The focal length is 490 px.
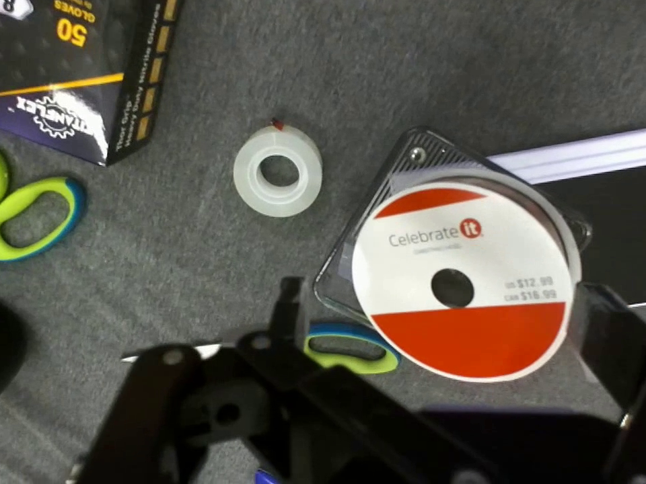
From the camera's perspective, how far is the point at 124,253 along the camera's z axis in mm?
359

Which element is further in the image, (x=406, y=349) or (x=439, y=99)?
(x=439, y=99)

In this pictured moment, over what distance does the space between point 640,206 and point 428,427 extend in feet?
1.045

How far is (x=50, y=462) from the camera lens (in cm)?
45.5

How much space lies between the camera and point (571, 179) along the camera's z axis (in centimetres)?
31.7

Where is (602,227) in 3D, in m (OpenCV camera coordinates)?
(0.193, -0.010, 0.330)

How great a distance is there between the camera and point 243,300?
14.65 inches

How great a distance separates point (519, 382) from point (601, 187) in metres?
0.177

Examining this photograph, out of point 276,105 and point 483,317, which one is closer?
point 483,317

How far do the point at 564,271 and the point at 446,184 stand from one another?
2.35 inches

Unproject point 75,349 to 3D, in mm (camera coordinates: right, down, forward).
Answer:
(-193, 84, 398)

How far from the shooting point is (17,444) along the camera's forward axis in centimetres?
44.5

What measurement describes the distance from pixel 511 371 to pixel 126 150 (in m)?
0.237

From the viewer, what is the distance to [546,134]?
31.1 cm

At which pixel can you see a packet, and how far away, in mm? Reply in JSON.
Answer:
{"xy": [634, 222], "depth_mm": 327}

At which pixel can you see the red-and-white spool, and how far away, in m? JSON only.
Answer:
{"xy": [486, 271], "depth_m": 0.213}

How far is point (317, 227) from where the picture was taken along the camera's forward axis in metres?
0.344

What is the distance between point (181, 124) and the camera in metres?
0.317

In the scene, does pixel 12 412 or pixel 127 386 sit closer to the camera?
pixel 127 386

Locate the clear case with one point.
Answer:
[335,286]
